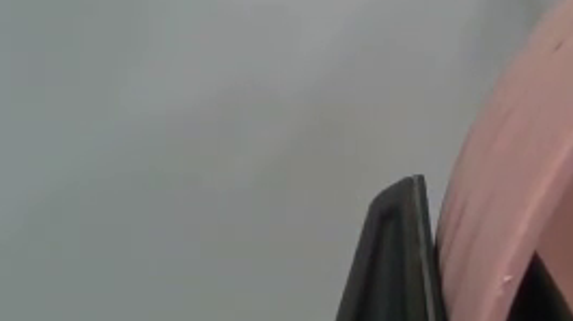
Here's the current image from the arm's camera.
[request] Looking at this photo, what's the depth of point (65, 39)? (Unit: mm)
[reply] It's roughly 179mm from the lens.
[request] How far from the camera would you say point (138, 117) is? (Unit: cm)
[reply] Roughly 19.8cm.
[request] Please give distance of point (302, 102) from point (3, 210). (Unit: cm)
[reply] Best guess: 8.9cm.
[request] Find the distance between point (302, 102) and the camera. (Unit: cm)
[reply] Approximately 22.3cm.
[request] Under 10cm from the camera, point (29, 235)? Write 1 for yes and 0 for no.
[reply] 0
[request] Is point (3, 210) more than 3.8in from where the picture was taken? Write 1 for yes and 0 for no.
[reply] 1
